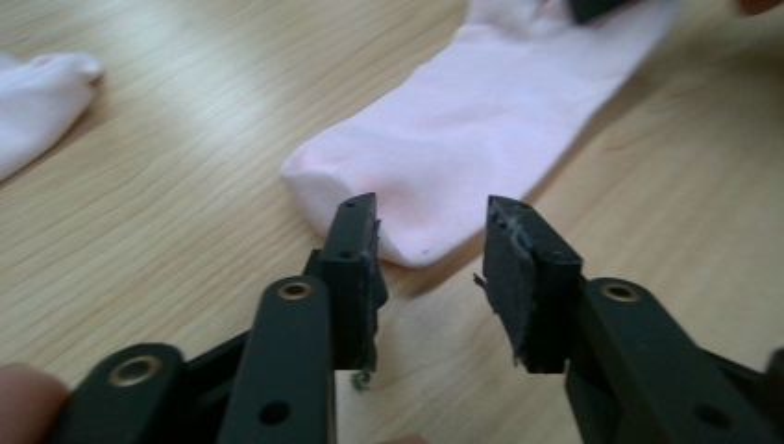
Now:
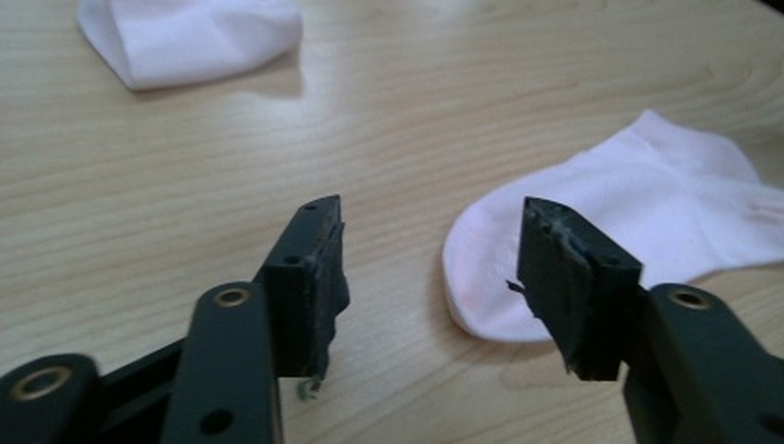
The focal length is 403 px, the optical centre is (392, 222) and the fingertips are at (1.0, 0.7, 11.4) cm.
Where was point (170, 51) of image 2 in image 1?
out of view
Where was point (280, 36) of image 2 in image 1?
[65, 99]
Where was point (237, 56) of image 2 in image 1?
[24, 141]
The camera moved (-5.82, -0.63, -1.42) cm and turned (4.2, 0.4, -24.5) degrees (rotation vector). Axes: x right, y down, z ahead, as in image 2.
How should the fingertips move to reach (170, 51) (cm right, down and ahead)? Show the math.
Same point in image 1: out of view, so can't triangulate
Depth ≈ 17.2 cm
Right of the camera ≈ -9.6 cm
Down from the camera ≈ -7.4 cm
From the fingertips = (right, down, depth) - fingertips = (-9.6, -7.4, 17.2) - (1.0, 0.7, 11.4) = (-10.6, -8.1, 5.8) cm
Between the fingers? no
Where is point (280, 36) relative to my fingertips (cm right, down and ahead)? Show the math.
Same point in image 1: (65, 99)
Lens distortion: small
Without the rotation = (65, 99) rotated by (-4.2, -0.4, 24.5) degrees = (143, 9)
Shift in x = 143 - 280 = -137 px
Pixels from centre = 143 - 392 = -249 px
Depth = (focal length · move right - pixels from centre · move ahead) / shift = (403 · (-5.82) - (-249) · (-1.42)) / (-137) = (-2345.46 - 353.58) / (-137) = -2699.04 / (-137) = 19.7 cm
Right of the camera = (x - centre x) · depth / focal length = (280 - 392) · 19.7 / 403 = -5.5 cm
Down from the camera = (y - centre y) · depth / focal length = (36 - 222) · 19.7 / 403 = -9.1 cm
From the fingertips = (right, down, depth) - fingertips = (-5.5, -9.1, 19.7) - (1.0, 0.7, 11.4) = (-6.5, -9.8, 8.3) cm
Between the fingers? no
